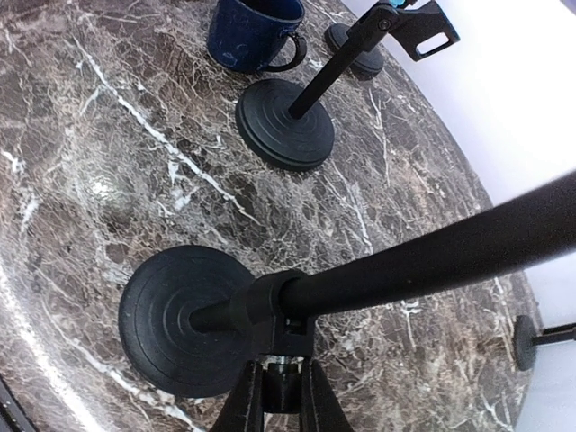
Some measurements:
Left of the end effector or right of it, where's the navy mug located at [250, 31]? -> left
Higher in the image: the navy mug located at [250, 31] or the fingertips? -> the navy mug located at [250, 31]
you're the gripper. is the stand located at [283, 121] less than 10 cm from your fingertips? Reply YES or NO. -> NO
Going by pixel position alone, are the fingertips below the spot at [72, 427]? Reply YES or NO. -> NO
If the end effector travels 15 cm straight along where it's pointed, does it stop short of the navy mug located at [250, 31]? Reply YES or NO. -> YES
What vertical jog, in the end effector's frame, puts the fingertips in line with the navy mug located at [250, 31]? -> 13.6 cm up
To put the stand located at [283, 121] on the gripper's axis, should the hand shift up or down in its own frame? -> up
